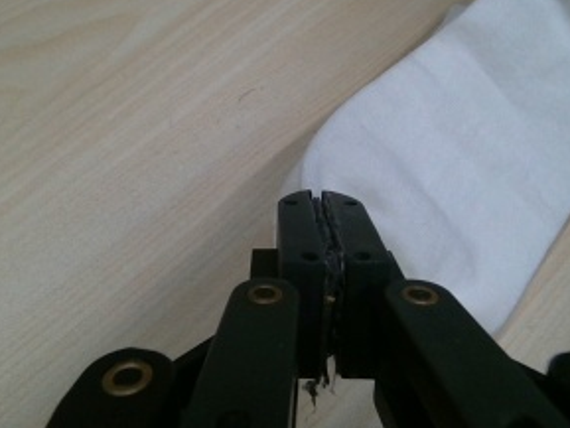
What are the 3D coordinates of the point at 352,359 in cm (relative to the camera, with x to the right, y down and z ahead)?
(1.2, 2.7, 8.0)

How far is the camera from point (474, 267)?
143 mm

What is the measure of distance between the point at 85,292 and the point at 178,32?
0.111 m

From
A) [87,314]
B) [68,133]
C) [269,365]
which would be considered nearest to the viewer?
[269,365]

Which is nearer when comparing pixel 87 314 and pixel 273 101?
pixel 87 314

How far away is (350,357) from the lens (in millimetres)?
80

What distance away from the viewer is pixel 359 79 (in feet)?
0.592

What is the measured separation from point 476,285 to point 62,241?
0.136 metres

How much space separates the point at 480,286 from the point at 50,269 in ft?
0.455

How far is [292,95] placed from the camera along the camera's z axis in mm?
173

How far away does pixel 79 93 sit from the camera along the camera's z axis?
6.31 inches

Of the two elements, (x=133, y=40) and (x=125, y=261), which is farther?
(x=133, y=40)

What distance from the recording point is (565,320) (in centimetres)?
15.4

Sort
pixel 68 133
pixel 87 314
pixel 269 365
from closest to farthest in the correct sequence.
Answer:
1. pixel 269 365
2. pixel 87 314
3. pixel 68 133

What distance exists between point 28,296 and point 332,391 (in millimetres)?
98

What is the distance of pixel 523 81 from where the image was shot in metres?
0.181

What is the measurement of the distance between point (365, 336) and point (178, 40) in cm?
14.7

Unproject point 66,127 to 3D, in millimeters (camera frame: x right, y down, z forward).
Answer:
(-80, -32, 155)

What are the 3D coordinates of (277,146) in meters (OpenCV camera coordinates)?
(-0.003, -0.026, 0.163)

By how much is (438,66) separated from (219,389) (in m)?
0.166

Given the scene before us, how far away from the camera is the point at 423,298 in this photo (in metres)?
0.074

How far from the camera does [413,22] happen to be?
0.645 ft

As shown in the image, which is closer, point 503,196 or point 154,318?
point 154,318
